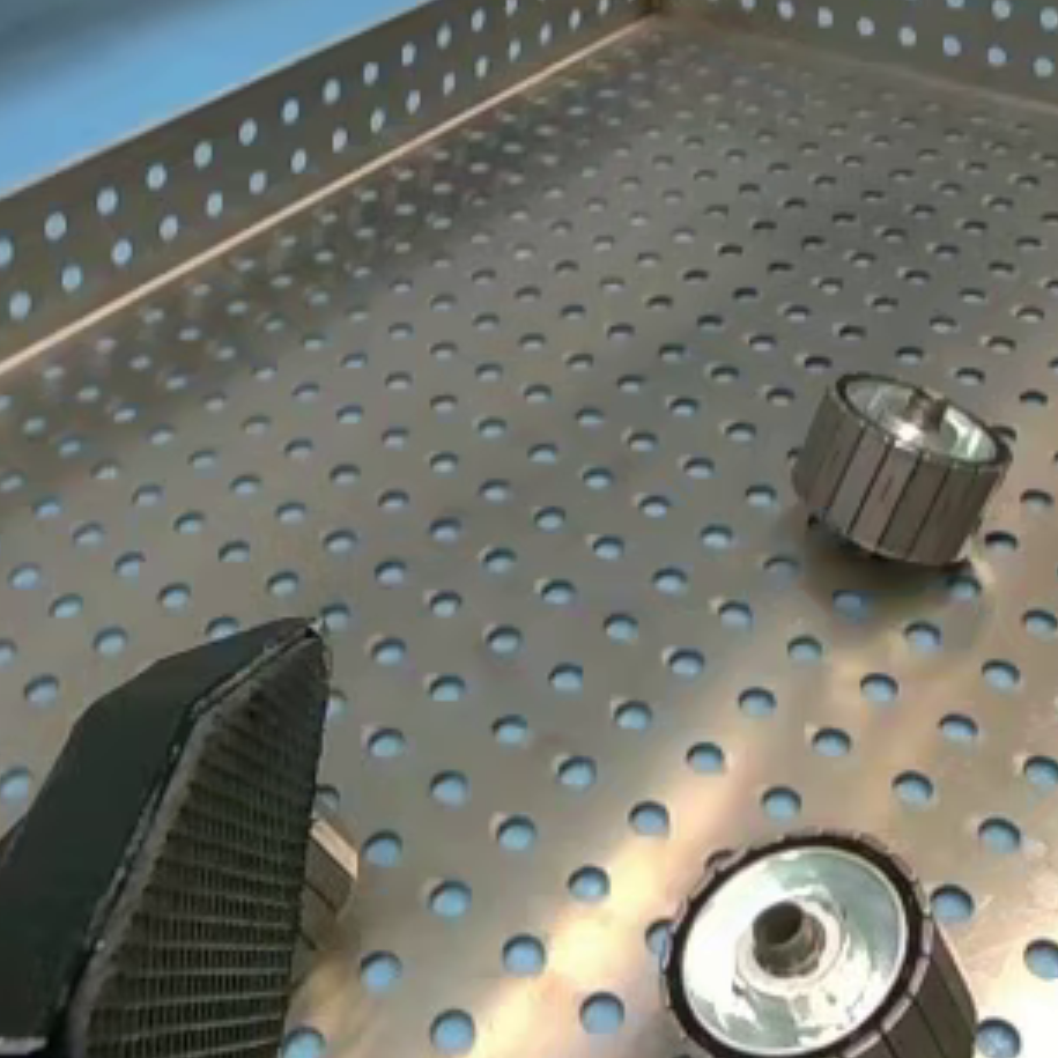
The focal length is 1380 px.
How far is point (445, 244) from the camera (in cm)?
37.2
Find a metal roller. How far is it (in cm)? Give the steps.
Pixel: (809, 973)
Endpoints: (706, 1054), (941, 943)
Apparent size = sqrt((941 - 706)^2 + (1054 - 943)^2) = 260 px
True size: about 3.2 cm
Depth = focal length * true size / apparent size = 1380 * 3.2 / 260 = 17.0 cm
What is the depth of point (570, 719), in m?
0.241
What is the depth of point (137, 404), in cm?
32.3
